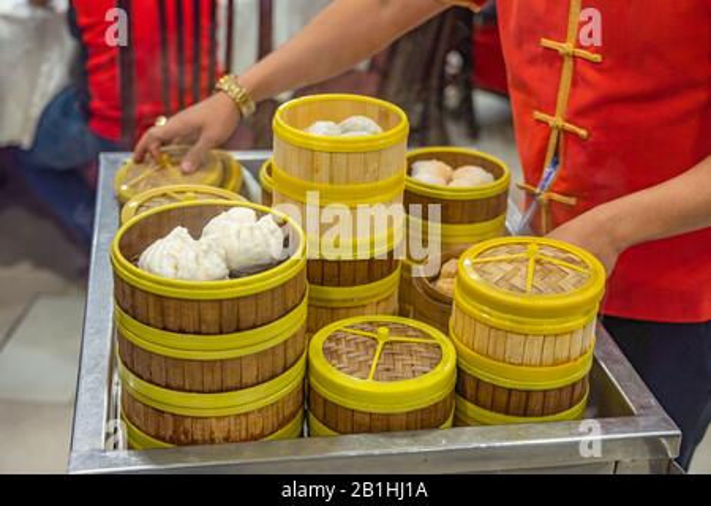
[request] Is the camera more than 160 cm away from the gold bracelet?
[reply] yes
[request] Is the camera more than 90 cm away from the yellow steamer lid located at (530, 285)?
[reply] yes
[request] Is the camera more than 120 cm away from the bamboo steamer basket located at (204, 294)?
[reply] yes
